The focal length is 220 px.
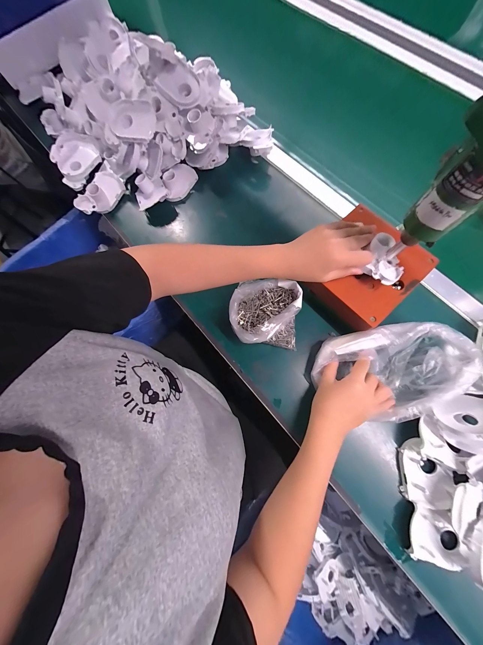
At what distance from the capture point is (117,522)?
0.173 metres

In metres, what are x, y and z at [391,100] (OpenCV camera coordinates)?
(0.714, -1.057, 1.062)

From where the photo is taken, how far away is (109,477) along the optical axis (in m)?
0.192

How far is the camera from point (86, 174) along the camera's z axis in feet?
1.546

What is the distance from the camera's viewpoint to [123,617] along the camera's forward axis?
0.142m

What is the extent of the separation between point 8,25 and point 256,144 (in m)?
0.598

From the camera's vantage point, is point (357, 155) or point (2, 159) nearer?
point (2, 159)

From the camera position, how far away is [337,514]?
0.487 meters

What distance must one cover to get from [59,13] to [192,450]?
95.5cm

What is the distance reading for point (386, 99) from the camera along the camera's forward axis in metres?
1.066

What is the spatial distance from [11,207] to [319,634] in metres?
2.049

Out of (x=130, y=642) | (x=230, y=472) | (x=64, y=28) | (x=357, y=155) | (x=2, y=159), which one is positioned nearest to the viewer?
(x=130, y=642)

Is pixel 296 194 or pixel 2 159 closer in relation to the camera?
pixel 296 194

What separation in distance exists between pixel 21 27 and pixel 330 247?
32.11 inches

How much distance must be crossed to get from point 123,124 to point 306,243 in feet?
1.429

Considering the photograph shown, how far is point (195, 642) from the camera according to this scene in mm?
168

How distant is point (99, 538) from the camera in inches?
6.34

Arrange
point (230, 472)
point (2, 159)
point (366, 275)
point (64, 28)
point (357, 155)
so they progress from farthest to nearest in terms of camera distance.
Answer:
1. point (357, 155)
2. point (2, 159)
3. point (64, 28)
4. point (366, 275)
5. point (230, 472)

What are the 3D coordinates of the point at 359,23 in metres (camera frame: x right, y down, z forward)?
(0.338, -0.855, 0.640)

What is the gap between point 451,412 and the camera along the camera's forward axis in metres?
0.313

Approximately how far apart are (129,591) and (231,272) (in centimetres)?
31.5

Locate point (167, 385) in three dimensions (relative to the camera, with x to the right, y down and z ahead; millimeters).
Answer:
(-93, 79, 278)

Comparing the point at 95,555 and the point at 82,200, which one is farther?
the point at 82,200
